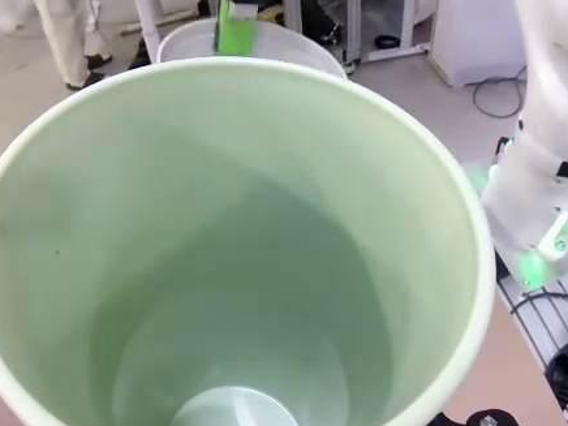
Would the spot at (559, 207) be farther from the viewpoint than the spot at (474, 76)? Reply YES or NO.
NO
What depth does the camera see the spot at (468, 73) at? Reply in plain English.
The camera's distance to the spot at (468, 73) comes out to 2.04 m.
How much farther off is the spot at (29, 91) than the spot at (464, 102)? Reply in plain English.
Behind the spot at (464, 102), at a greater camera distance, sits the spot at (29, 91), by 0.31 m.
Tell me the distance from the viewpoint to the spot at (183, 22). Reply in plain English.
In camera coordinates, the spot at (183, 22) has a depth of 2.61 m.
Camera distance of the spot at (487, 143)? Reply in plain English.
The spot at (487, 143) is at a depth of 1.86 m.
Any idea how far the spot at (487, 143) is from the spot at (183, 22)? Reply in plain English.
The actual distance between the spot at (487, 143) and the spot at (183, 22) is close to 1.84 m.
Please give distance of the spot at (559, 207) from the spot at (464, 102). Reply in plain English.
Measured in 3D, the distance from the spot at (559, 207) to the spot at (464, 102) is 1.63 m.
